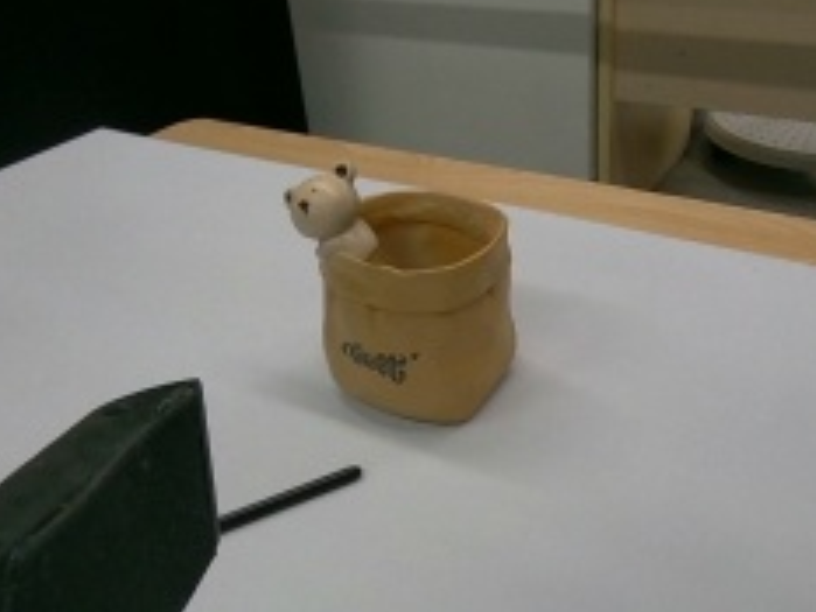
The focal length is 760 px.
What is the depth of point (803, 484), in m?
0.285
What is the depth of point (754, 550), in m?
0.262
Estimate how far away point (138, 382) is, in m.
0.365
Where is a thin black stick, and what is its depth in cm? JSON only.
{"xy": [344, 477], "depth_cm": 30.0}
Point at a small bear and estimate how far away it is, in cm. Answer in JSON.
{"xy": [323, 201], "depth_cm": 28.5}
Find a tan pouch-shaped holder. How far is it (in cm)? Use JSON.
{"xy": [418, 319], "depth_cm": 29.2}
